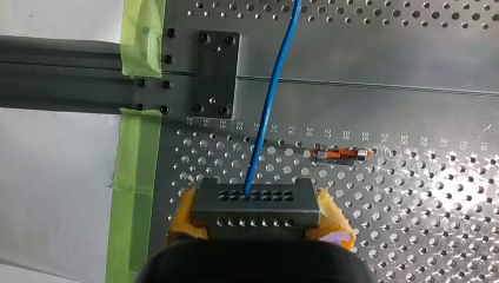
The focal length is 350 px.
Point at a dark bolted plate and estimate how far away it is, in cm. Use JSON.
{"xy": [215, 73], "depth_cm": 40.8}
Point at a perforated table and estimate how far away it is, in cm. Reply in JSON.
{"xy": [412, 235], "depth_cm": 38.0}
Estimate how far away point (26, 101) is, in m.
0.454
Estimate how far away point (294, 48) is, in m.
0.400
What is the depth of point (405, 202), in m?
0.382
